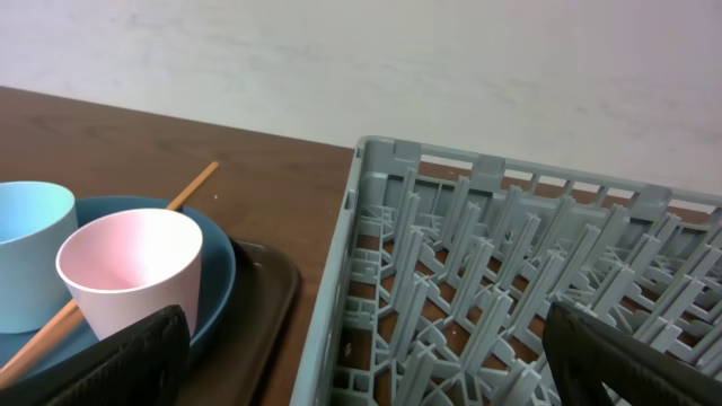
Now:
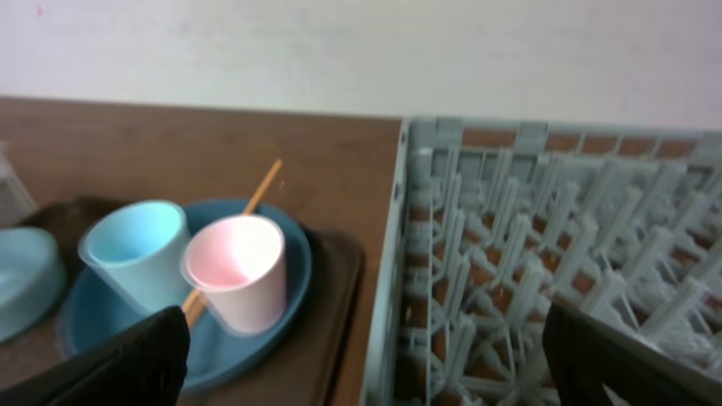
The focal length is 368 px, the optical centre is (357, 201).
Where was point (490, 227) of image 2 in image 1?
[443, 261]
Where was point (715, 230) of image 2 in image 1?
[658, 284]
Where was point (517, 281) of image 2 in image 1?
[473, 319]
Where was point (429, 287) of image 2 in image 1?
[374, 320]
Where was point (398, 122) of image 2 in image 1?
[352, 150]
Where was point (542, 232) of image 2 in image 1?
[496, 272]
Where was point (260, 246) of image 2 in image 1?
[171, 248]
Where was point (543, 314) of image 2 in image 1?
[502, 357]
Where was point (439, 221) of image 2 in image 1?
[389, 251]
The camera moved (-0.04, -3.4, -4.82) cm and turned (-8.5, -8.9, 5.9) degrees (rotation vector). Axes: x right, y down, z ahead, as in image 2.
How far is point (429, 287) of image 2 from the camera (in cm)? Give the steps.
Match in image 1: (374, 320)
Lens distortion: small
With the camera's turn undone = (374, 320) rotated by (8.5, 8.9, -5.9) degrees = (440, 259)
Disparity in y = 259 − 287 = -28 px
Pixels from centre = 259 − 201 = 58 px
Depth = (focal length × move down − pixels from centre × move ahead) / disparity = (368 × (-3.4) − 58 × (-4.82)) / (-28) = (-1251.2 − (-279.56)) / (-28) = -971.64 / (-28) = 34.7 cm
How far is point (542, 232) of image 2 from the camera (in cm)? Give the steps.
Match in image 1: (496, 272)
Lens distortion: small
With the camera's turn undone = (496, 272) rotated by (8.5, 8.9, -5.9) degrees = (568, 201)
Disparity in y = 201 − 232 = -31 px
Pixels from centre = 201 − 201 = 0 px
Depth = (focal length × move down − pixels from centre × move ahead) / disparity = (368 × (-3.4) − 0 × (-4.82)) / (-31) = (-1251.2 − 0) / (-31) = -1251.2 / (-31) = 40.4 cm
